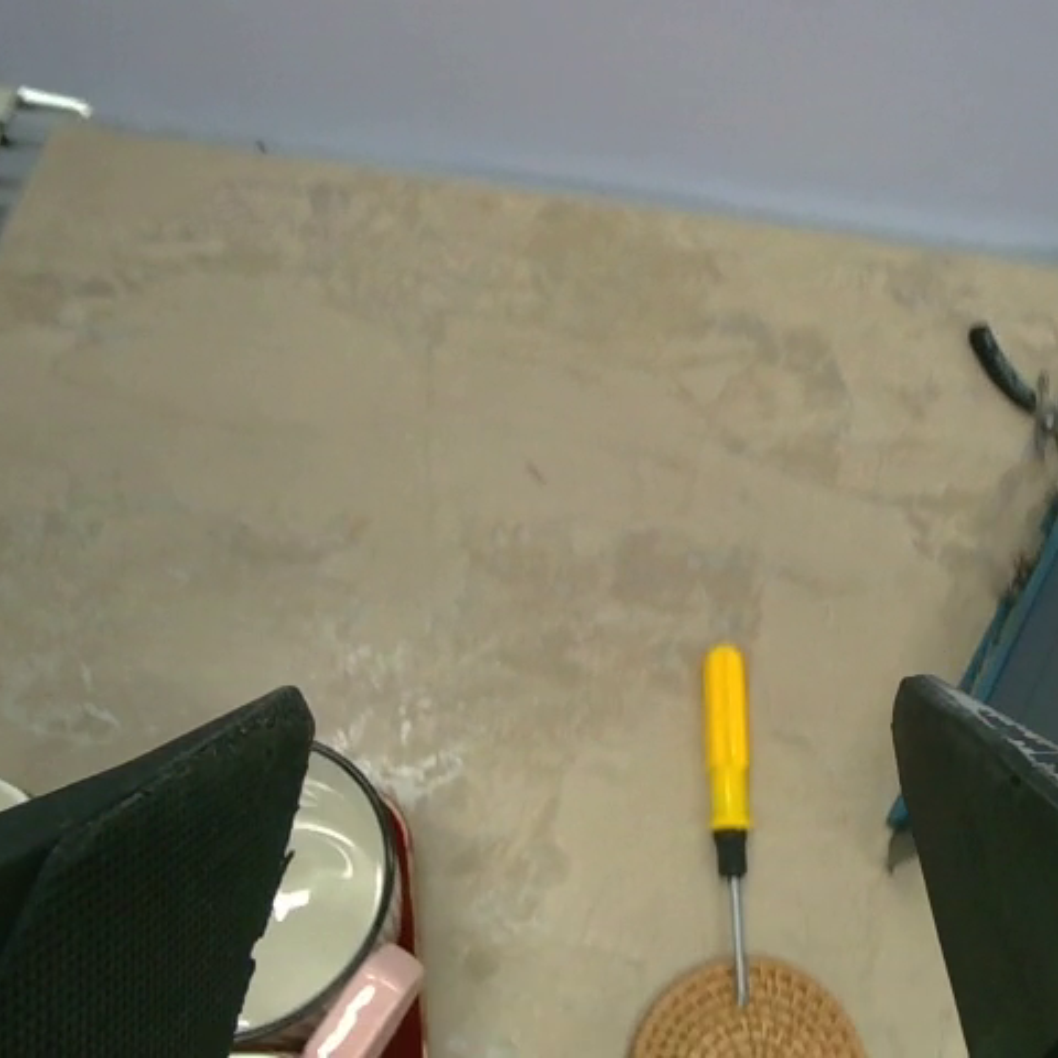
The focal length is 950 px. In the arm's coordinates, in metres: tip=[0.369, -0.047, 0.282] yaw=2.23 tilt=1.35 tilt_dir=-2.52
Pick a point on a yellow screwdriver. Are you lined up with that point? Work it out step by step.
Yellow screwdriver: at (724, 666)
Where the gripper would land if lowered straight down: (528, 925)
Error right in the picture ≈ 0.078 m
Error up in the picture ≈ 0.108 m
Picture right, in the arm's axes = (cos(yaw), sin(yaw)) = (cos(2.23), sin(2.23)) = (-0.612, 0.790)
Picture up, in the arm's axes = (-sin(yaw), cos(yaw)) = (-0.790, -0.612)
Move = error right × picture right + error up × picture up = 0.078 × (-0.612, 0.790) + 0.108 × (-0.790, -0.612) = (-0.133, -0.004) m
New position = tip + move = (0.369, -0.047) + (-0.133, -0.004) = (0.236, -0.051) m
Distance to move = √((-0.133)² + (-0.004)²) = 0.133 m
Lined up (within 0.02 m)? 0.133 ≥ 0.02, so no
